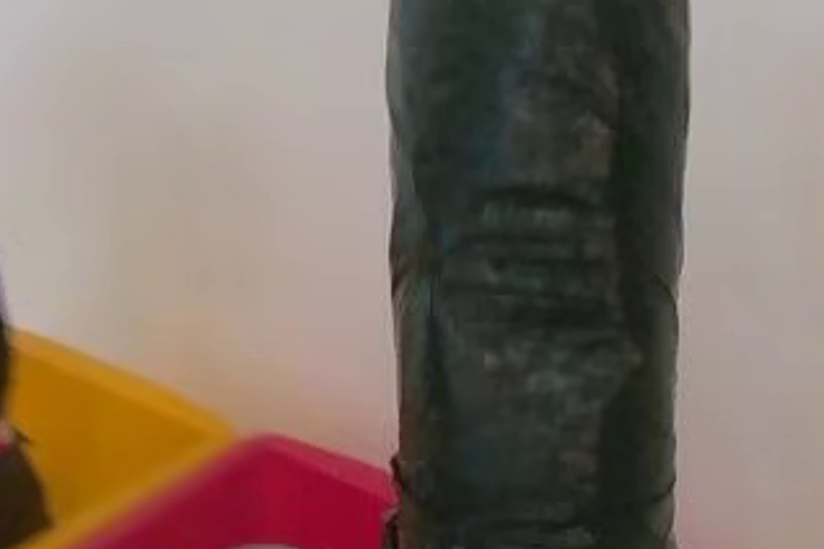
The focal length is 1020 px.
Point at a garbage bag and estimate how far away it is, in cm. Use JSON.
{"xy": [540, 32], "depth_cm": 11.7}
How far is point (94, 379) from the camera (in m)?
0.48
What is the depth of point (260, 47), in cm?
43.4
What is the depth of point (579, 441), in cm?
13.4
